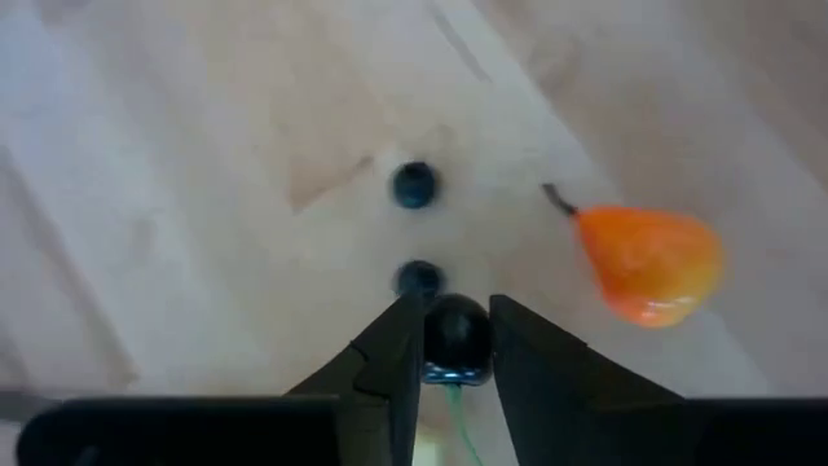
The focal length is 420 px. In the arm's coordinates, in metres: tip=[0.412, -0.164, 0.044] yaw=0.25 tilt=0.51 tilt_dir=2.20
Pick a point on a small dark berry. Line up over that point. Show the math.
Small dark berry: at (456, 346)
Spot straight below the gripper: (457, 309)
Gap right in the picture: about -0.001 m
Gap up in the picture: about -0.010 m
Picture right, in the arm's axes = (cos(yaw), sin(yaw)) = (cos(0.25), sin(0.25)) = (0.969, 0.247)
Picture up, in the arm's axes = (-sin(yaw), cos(yaw)) = (-0.247, 0.969)
Move = gap right * picture right + gap up * picture up = -0.001 * (0.969, 0.247) + (-0.010) * (-0.247, 0.969) = (0.002, -0.010) m
Goal = tip + move = (0.412, -0.164) + (0.002, -0.010) = (0.414, -0.174) m
Length of the move = sqrt(0.002^2 + (-0.010)^2) = 0.010 m
Lined up before the move (within 0.02 m)? 0.010 < 0.02, so yes
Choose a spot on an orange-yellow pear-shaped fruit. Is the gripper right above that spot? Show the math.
Orange-yellow pear-shaped fruit: at (647, 264)
Spot straight below the gripper: (457, 309)
Gap right in the picture: about 0.047 m
Gap up in the picture: about 0.011 m
Picture right, in the arm's axes = (cos(yaw), sin(yaw)) = (cos(0.25), sin(0.25)) = (0.969, 0.247)
Picture up, in the arm's axes = (-sin(yaw), cos(yaw)) = (-0.247, 0.969)
Move = gap right * picture right + gap up * picture up = 0.047 * (0.969, 0.247) + 0.011 * (-0.247, 0.969) = (0.043, 0.022) m
Goal = tip + move = (0.412, -0.164) + (0.043, 0.022) = (0.455, -0.142) m
Length of the move = sqrt(0.043^2 + 0.022^2) = 0.048 m
Lined up (within 0.02 m)? 0.048 >= 0.02, so no
